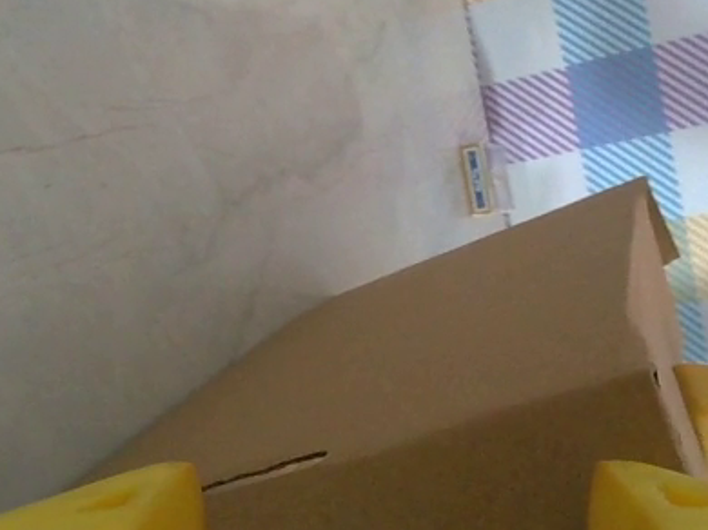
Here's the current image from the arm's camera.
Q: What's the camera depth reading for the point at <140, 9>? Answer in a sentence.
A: In camera coordinates, the point at <140, 9> has a depth of 24.2cm.
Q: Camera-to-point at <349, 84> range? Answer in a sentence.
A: Looking through the camera, the point at <349, 84> is about 39.3cm away.
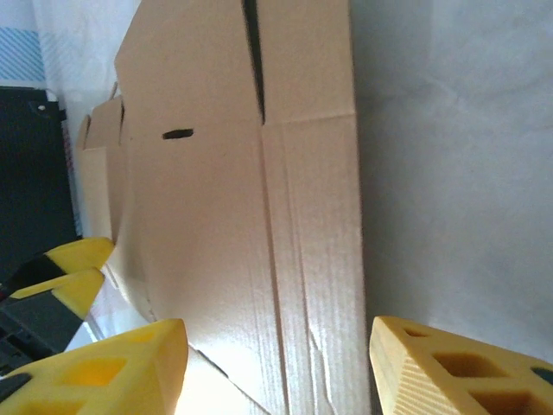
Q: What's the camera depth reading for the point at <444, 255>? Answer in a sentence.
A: In camera coordinates, the point at <444, 255> has a depth of 10.6cm.
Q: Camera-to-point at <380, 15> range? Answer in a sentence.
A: Looking through the camera, the point at <380, 15> is about 10.9cm away.
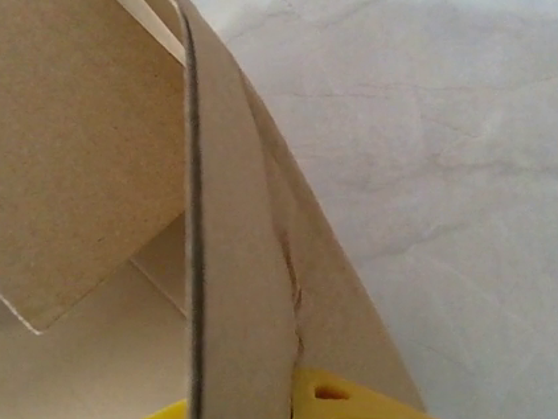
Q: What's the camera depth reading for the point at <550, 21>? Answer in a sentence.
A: In camera coordinates, the point at <550, 21> has a depth of 23.3cm.
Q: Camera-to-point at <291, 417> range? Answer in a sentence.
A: Looking through the camera, the point at <291, 417> is about 7.2cm away.
